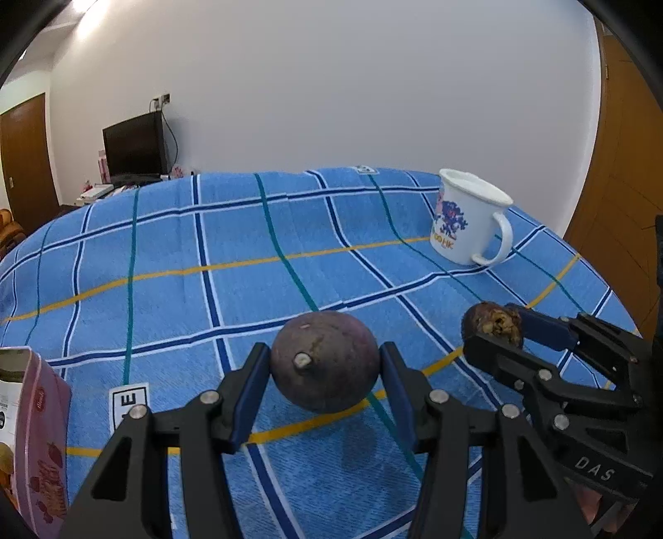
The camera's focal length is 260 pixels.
Q1. How long would a straight line from the purple fruit at x=325, y=367 to the mug at x=470, y=222 be? Answer in a sentence.
A1. The distance from the purple fruit at x=325, y=367 to the mug at x=470, y=222 is 24.0cm.

Q2. Range to the mug at x=470, y=222? Answer in a sentence.
A2. Looking through the camera, the mug at x=470, y=222 is about 24.1cm away.

Q3. From where the camera stands, is point x=493, y=387 or the purple fruit at x=325, y=367 closer? Answer in a sentence.
A3. The nearer to the camera, of point x=493, y=387 and the purple fruit at x=325, y=367, is the purple fruit at x=325, y=367.

Q4. In this picture, how far from the camera is point x=506, y=338? Answer in a sentence.
A4. As far as I can tell, point x=506, y=338 is 10.7cm from the camera.

Q5. Please report the distance between the lens and point x=398, y=403. Answer in a sentence.
A5. The z-distance from the camera to point x=398, y=403 is 8.2cm.

